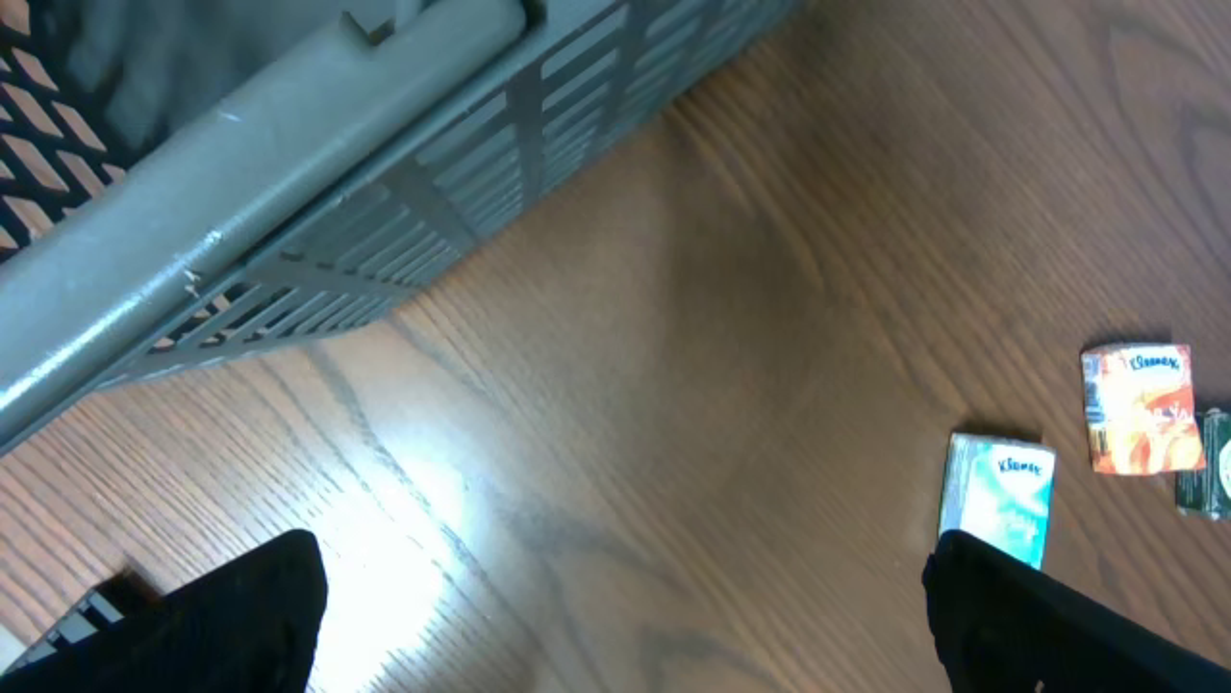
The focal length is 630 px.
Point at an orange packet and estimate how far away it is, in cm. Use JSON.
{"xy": [1139, 374], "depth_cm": 35.5}
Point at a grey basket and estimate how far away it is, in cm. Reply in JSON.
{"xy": [258, 241], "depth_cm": 12.1}
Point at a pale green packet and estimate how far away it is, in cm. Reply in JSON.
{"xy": [997, 470], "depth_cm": 34.4}
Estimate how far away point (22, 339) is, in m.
0.105
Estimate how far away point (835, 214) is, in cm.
37.1
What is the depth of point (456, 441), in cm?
34.8
